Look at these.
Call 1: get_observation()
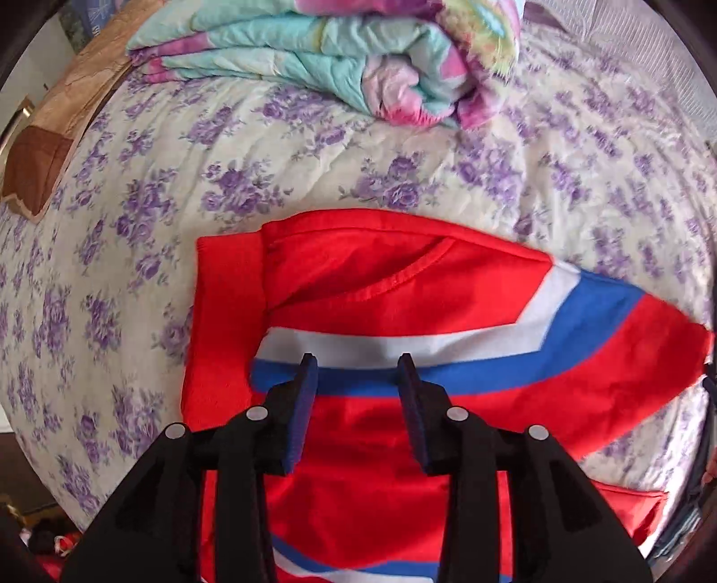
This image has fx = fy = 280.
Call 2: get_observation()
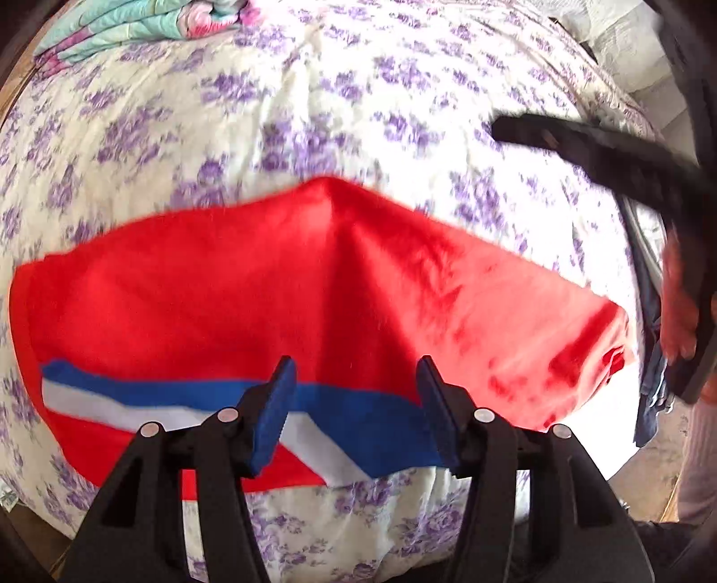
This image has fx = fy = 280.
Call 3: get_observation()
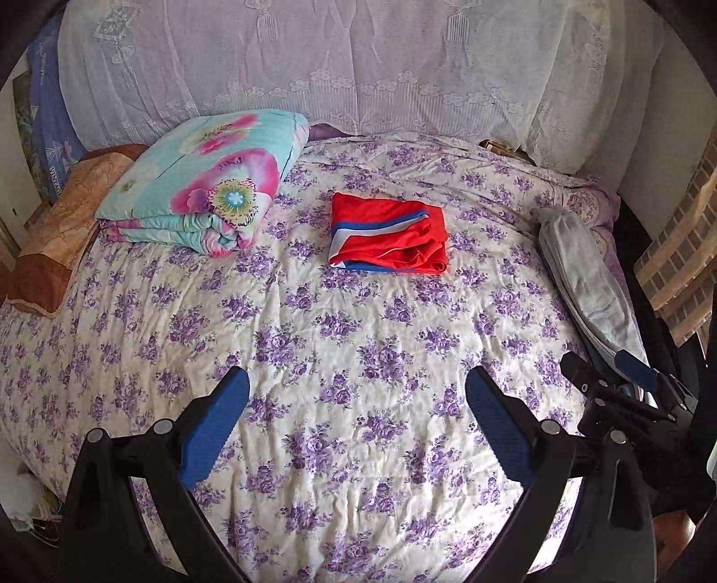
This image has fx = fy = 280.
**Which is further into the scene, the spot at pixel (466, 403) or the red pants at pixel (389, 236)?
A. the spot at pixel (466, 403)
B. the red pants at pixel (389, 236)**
B. the red pants at pixel (389, 236)

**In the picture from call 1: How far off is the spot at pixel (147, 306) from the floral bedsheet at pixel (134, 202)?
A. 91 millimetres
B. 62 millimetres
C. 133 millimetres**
A. 91 millimetres

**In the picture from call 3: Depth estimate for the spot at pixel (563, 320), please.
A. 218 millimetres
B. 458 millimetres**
B. 458 millimetres

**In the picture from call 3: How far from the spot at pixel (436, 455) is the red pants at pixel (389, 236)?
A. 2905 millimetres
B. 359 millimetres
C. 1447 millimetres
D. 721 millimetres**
B. 359 millimetres

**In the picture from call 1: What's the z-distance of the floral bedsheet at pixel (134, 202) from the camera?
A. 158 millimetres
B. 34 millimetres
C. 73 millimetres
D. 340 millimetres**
A. 158 millimetres

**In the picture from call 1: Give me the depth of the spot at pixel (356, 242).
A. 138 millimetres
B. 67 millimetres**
A. 138 millimetres

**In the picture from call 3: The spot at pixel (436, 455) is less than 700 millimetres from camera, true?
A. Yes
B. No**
A. Yes

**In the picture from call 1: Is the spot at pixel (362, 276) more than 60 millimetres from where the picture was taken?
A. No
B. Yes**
B. Yes

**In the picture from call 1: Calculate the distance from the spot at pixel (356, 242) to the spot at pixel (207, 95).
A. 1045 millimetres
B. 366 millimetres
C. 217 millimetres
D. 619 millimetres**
C. 217 millimetres

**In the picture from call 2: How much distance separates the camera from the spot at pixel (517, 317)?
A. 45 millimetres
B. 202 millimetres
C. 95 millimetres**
B. 202 millimetres

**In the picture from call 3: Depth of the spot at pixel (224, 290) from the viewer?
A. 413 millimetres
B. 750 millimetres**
A. 413 millimetres

